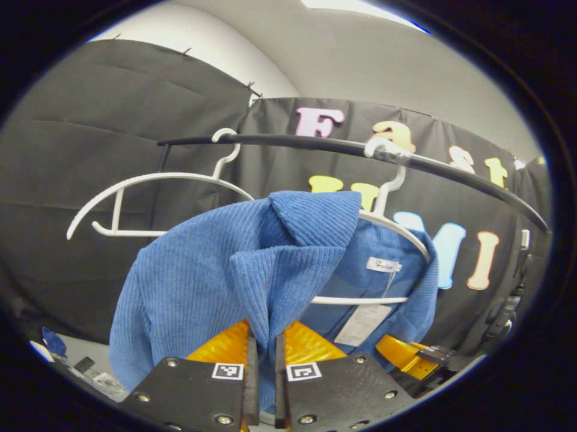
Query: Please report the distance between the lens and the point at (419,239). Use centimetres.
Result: 21.0
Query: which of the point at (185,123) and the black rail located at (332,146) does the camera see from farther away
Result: point at (185,123)
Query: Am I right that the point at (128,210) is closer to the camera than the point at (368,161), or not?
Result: Yep.
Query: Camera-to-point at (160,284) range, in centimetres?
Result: 11.7
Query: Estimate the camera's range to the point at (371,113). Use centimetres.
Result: 88.8
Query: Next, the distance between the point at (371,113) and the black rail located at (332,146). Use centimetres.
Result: 100.0
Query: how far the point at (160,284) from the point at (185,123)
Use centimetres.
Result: 105.0
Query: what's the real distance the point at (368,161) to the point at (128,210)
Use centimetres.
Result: 118.6
